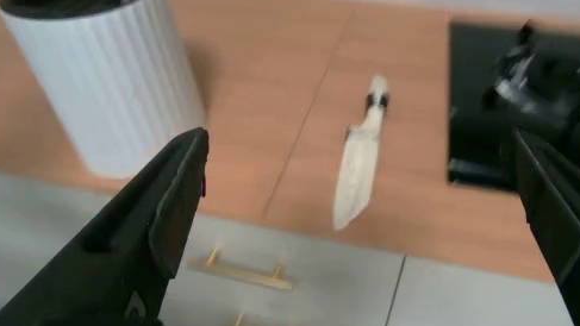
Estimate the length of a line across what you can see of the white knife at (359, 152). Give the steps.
Physical span ≈ 3.8 cm
Edge pixels: (344, 150), (377, 156)
Span in the image = √((377 − 344)² + (156 − 150)²) = 34 px
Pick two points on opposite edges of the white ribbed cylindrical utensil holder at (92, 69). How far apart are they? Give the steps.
Physical span ≈ 13.9 cm
Edge pixels: (47, 95), (174, 23)
Span in the image = √((174 − 47)² + (95 − 23)²) = 146 px
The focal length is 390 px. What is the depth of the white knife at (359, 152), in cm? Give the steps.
Depth = focal length × physical span ÷ span in the image = 390 × 3.8 ÷ 34 = 43.6 cm
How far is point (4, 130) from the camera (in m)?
0.481
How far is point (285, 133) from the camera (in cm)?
48.1
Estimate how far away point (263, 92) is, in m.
0.536
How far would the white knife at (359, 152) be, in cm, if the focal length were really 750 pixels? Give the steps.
Depth = focal length × physical span ÷ span in the image = 750 × 3.8 ÷ 34 = 83.8 cm
